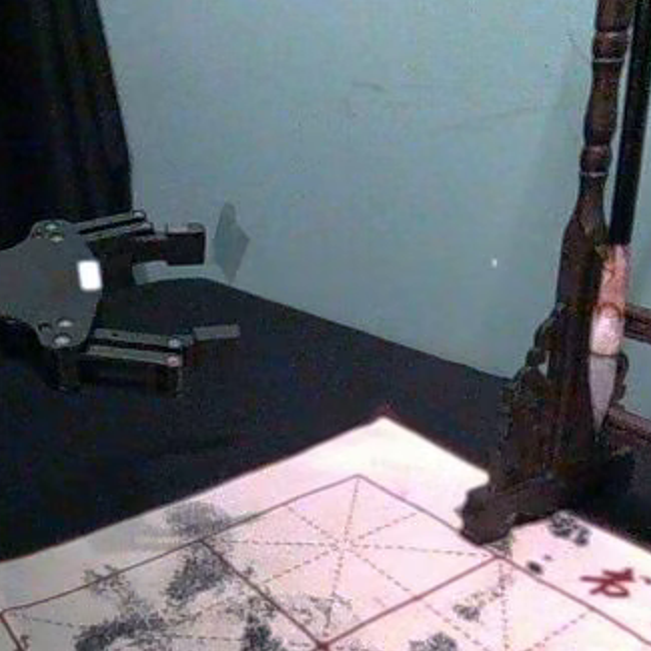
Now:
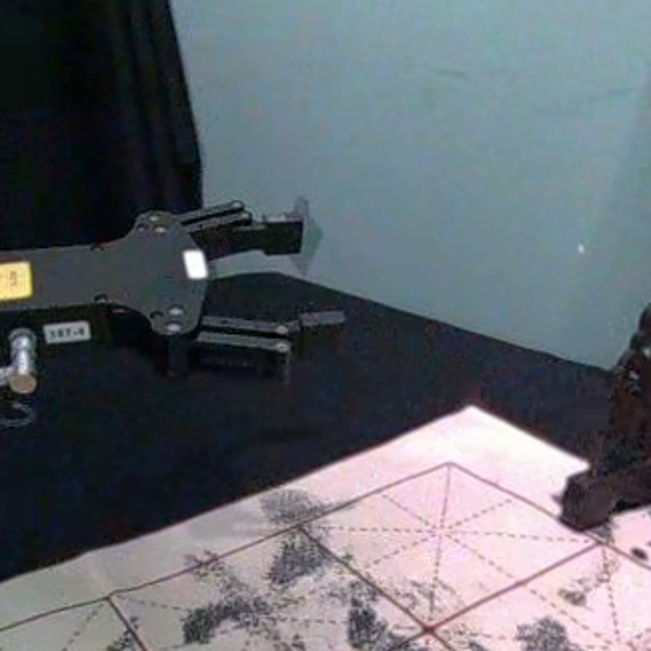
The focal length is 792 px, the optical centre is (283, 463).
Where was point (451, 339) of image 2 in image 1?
[371, 350]
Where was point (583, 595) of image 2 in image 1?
[477, 610]
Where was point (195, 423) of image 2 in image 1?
[107, 433]
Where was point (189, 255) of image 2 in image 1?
[83, 265]
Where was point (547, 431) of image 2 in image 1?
[455, 444]
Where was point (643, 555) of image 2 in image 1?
[538, 569]
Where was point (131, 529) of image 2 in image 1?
[31, 543]
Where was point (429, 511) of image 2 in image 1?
[333, 525]
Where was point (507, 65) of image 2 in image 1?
[422, 80]
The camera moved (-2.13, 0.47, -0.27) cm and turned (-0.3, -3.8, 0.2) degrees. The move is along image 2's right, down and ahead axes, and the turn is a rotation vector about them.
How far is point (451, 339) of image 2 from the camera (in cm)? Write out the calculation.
Match in image 1: (371, 350)
Lens distortion: small
Corrected for the turn = (371, 350) rotated by (0.3, 3.8, -0.2) degrees = (424, 344)
Disparity in x = 424 - 451 = -27 px
Pixels from centre = 424 - 283 = 141 px
Depth = (focal length * move right - pixels from centre * move ahead) / disparity = (792 * (-2.13) - 141 * (-0.27)) / (-27) = (-1686.96 - (-38.07)) / (-27) = -1648.89 / (-27) = 61.1 cm
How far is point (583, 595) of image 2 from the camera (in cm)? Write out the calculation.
Match in image 1: (477, 610)
Lens distortion: small
Corrected for the turn = (477, 610) rotated by (0.3, 3.8, -0.2) degrees = (534, 608)
Disparity in x = 534 - 583 = -49 px
Pixels from centre = 534 - 283 = 251 px
Depth = (focal length * move right - pixels from centre * move ahead) / disparity = (792 * (-2.13) - 251 * (-0.27)) / (-49) = (-1686.96 - (-67.77)) / (-49) = -1619.19 / (-49) = 33.0 cm
